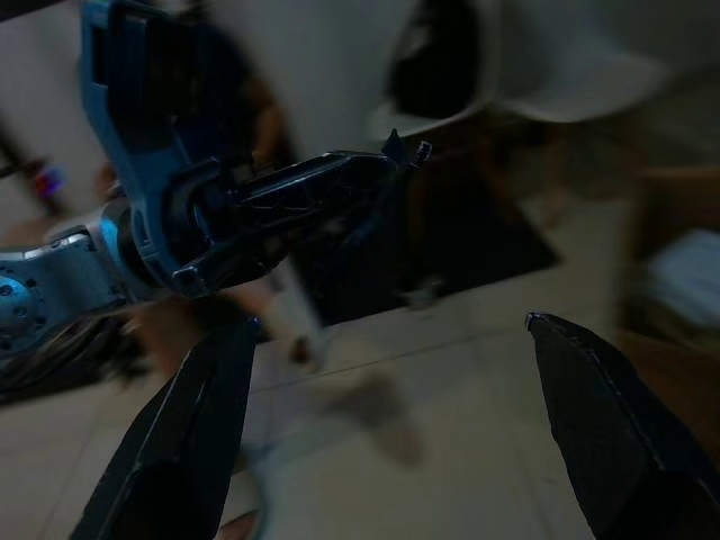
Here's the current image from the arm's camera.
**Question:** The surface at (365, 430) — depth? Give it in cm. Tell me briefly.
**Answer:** I'd estimate 99 centimeters.

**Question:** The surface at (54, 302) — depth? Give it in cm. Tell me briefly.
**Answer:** I'd estimate 24 centimeters.

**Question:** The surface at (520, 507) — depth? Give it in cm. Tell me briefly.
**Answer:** I'd estimate 84 centimeters.

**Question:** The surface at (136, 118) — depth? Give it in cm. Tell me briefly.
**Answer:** I'd estimate 21 centimeters.

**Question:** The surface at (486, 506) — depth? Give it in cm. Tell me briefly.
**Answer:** I'd estimate 85 centimeters.

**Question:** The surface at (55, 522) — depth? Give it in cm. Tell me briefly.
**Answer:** I'd estimate 102 centimeters.

